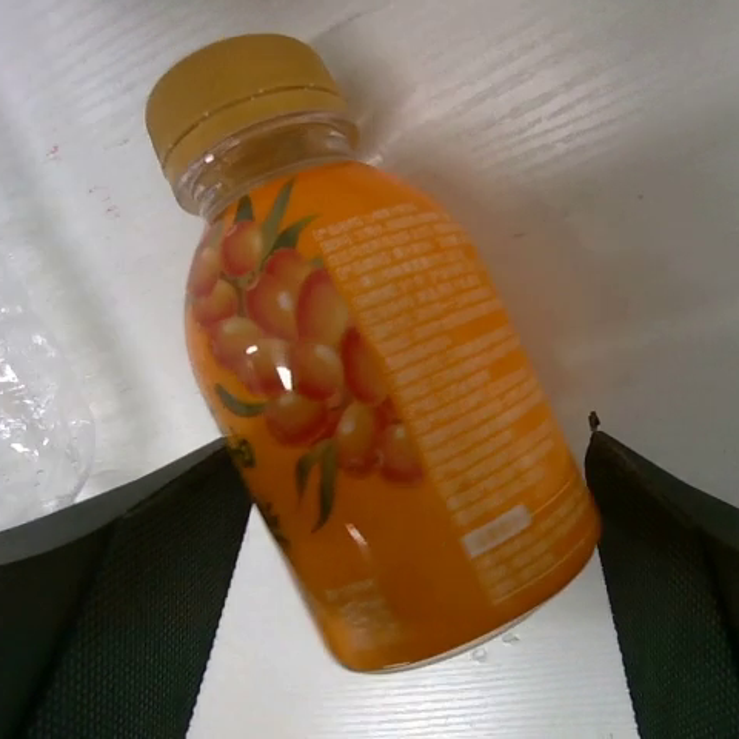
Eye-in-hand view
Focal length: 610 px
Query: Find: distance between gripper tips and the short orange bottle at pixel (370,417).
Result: 5.0 centimeters
